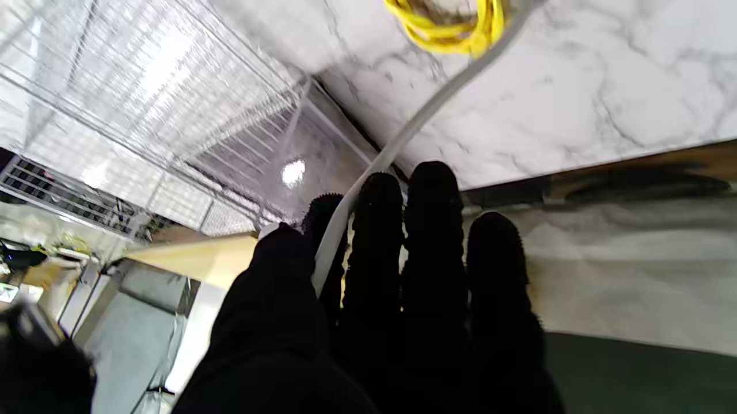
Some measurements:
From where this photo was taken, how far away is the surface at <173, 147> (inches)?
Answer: 20.5
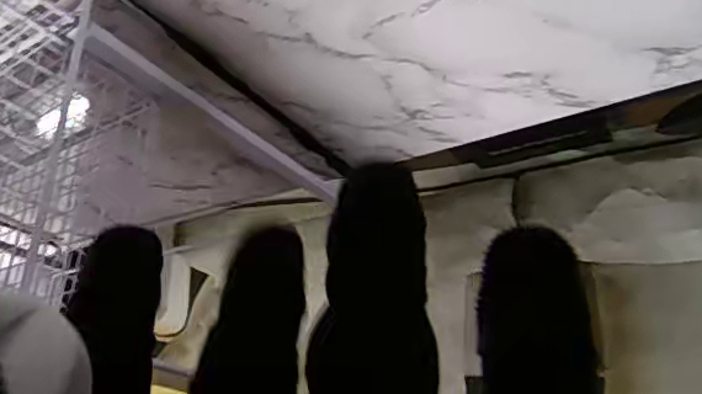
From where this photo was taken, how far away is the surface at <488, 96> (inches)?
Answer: 16.4
